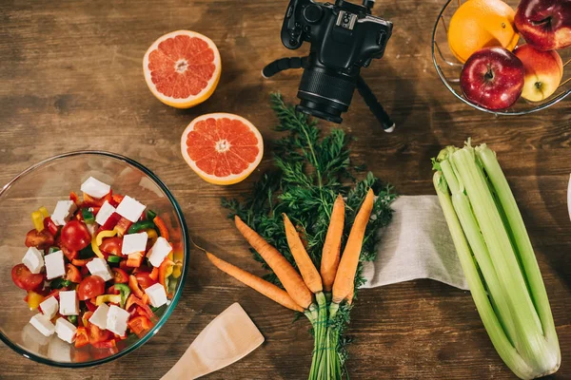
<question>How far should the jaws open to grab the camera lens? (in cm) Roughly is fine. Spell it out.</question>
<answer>Seven centimetres</answer>
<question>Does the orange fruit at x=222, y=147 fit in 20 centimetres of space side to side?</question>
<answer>Yes</answer>
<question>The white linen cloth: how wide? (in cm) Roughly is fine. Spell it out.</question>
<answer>Thirteen centimetres</answer>
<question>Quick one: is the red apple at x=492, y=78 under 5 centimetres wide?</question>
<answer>No</answer>
